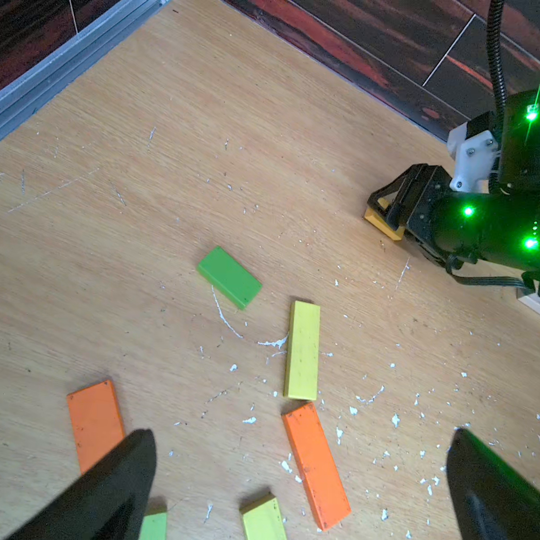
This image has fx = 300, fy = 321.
Query: What is the two-direction offset between the gripper axis and the orange plank near x=321, y=480?
(A) left: 0.023 meters, then down: 0.176 meters
(B) left: 0.023 meters, then up: 0.176 meters
(C) right: 0.023 meters, then up: 0.176 meters
(D) right: 0.023 meters, then down: 0.176 meters
Result: D
Query: Need the left-right offset of the yellow block near x=303, y=347 wrt the fingertips. Give it in metres.
Result: Right: 0.009 meters.
Query: gripper pushed 0.08 meters where it points... still short of the yellow block near x=303, y=347?
(A) Yes
(B) No
Result: A
Query: Find the distance between the orange plank near x=321, y=480 and the camera.
(A) 0.154 meters
(B) 0.258 meters
Result: B
